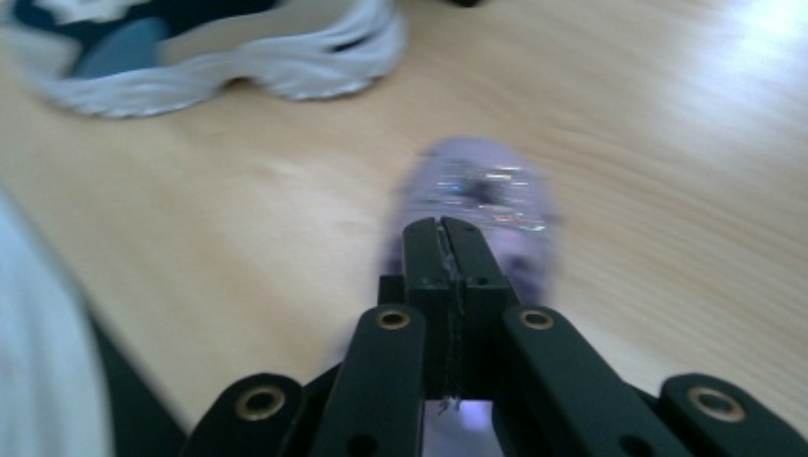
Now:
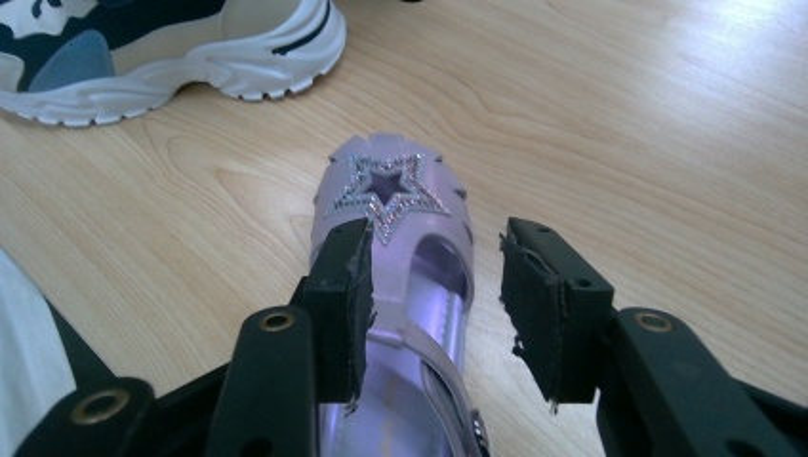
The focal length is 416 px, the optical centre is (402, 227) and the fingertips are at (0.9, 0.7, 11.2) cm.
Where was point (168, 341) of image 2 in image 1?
[209, 349]
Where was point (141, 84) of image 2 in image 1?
[190, 77]
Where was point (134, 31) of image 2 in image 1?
[189, 21]
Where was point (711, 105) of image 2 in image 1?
[768, 124]
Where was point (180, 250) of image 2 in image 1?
[224, 251]
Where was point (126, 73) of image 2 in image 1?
[177, 64]
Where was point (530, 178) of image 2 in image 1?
[594, 197]
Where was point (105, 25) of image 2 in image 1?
[168, 13]
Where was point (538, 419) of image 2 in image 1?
out of view
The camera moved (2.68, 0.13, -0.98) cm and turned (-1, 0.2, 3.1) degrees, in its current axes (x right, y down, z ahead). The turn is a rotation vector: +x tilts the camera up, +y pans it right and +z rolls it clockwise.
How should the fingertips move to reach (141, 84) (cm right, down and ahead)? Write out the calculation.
Same point in image 1: (190, 77)
Lens distortion: small
With the camera's turn undone = (190, 77) rotated by (1, -0.2, -3.1) degrees = (179, 80)
Disparity in x = 179 - 141 = 38 px
Pixels from centre = 179 - 402 = -223 px
Depth = (focal length * move right - pixels from centre * move ahead) / disparity = (416 * 2.68 - (-223) * (-0.98)) / 38 = (1114.88 - 218.54) / 38 = 896.34 / 38 = 23.6 cm
Right of the camera ~ -14.9 cm
Down from the camera ~ -8.3 cm
From the fingertips = (right, down, depth) - fingertips = (-14.9, -8.3, 23.6) - (0.9, 0.7, 11.2) = (-15.8, -9.0, 12.4) cm
Between the fingers? no
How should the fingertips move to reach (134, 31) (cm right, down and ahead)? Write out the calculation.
Same point in image 1: (189, 21)
Lens distortion: small
With the camera's turn undone = (189, 21) rotated by (1, -0.2, -3.1) degrees = (174, 24)
Disparity in x = 174 - 134 = 40 px
Pixels from centre = 174 - 402 = -228 px
Depth = (focal length * move right - pixels from centre * move ahead) / disparity = (416 * 2.68 - (-228) * (-0.98)) / 40 = (1114.88 - 223.44) / 40 = 891.44 / 40 = 22.3 cm
Right of the camera ~ -14.6 cm
Down from the camera ~ -10.6 cm
From the fingertips = (right, down, depth) - fingertips = (-14.6, -10.6, 22.3) - (0.9, 0.7, 11.2) = (-15.5, -11.3, 11.1) cm
Between the fingers? no
